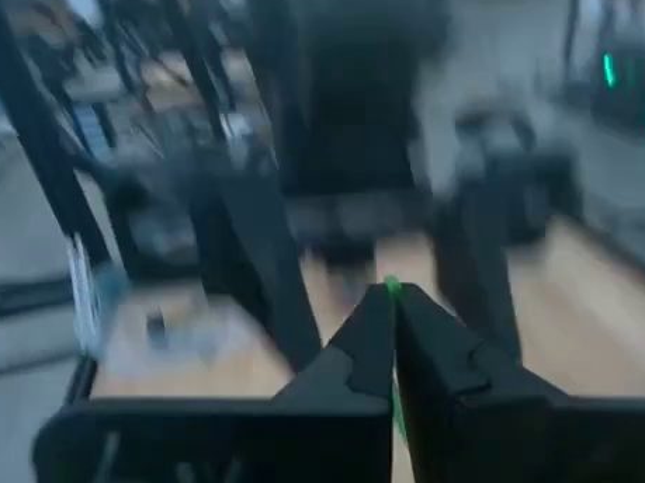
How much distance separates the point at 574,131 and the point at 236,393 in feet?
11.719

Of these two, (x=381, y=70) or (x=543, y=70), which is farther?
(x=543, y=70)

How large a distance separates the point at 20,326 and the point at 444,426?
0.759 m

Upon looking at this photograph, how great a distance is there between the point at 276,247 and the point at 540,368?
0.455 m

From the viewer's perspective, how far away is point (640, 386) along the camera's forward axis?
1.503ft

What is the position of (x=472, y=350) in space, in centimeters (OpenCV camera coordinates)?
(2.4, 1.8, 7.3)

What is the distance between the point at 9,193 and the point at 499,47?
161.05 inches

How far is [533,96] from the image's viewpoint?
382.0cm

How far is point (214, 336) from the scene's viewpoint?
601 millimetres

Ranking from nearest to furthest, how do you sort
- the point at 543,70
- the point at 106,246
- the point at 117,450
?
the point at 117,450, the point at 106,246, the point at 543,70

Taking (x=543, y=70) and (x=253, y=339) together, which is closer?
(x=253, y=339)

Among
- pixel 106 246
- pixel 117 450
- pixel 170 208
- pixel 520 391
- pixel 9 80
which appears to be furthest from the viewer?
pixel 106 246

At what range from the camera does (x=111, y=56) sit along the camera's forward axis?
1884 mm

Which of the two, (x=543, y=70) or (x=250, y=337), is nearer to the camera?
(x=250, y=337)

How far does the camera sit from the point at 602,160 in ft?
9.241

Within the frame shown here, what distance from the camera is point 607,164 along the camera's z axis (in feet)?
9.088

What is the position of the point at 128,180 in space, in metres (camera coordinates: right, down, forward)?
(-0.070, -0.022, 0.168)

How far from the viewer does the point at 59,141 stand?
0.583 m

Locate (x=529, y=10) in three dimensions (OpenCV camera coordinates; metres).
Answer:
(1.741, -1.945, 3.727)

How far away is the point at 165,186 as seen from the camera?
0.163 m

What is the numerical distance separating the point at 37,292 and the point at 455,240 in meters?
0.731

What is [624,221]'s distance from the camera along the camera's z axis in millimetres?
2210

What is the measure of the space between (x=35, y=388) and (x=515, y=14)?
14.381 ft
